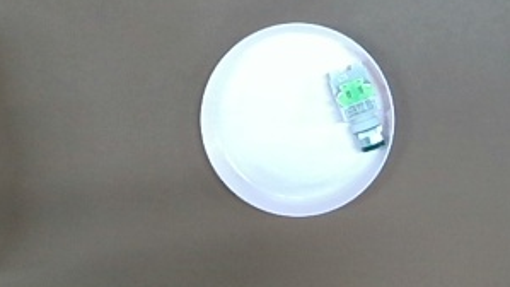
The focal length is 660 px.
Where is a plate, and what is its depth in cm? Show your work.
Location: (280, 146)
Edges: (229, 52), (365, 188)
Size in pixels = √((365 - 229)² + (188 - 52)²) = 192 px
Actual size ≈ 18.5 cm
Distance = focal length · actual size / size in pixels = 660 · 18.5 / 192 = 63.6 cm
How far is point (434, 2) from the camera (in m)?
0.638
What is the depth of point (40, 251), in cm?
66.1
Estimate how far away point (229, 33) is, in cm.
64.3
